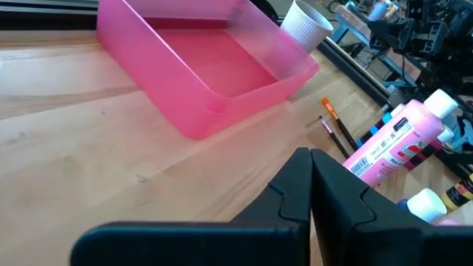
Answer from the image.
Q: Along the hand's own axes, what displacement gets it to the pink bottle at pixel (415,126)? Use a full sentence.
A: The gripper should go 14.1 cm right, 6.8 cm down and 20.5 cm forward.
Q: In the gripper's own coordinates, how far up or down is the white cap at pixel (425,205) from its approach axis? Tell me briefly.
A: It's 11.1 cm down.
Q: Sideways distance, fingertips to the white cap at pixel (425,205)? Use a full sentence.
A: The sideways correction needed to align the end effector with the white cap at pixel (425,205) is 12.1 cm right.
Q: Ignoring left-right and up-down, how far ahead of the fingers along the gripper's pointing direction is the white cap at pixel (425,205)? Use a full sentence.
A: Along the tool axis, the white cap at pixel (425,205) sits beyond the tool tip by 12.3 cm.
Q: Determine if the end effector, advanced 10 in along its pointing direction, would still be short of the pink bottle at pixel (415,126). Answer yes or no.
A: no
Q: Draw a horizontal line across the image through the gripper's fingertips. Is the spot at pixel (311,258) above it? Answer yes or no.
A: No.
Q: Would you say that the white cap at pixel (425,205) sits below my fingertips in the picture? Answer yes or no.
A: Yes.
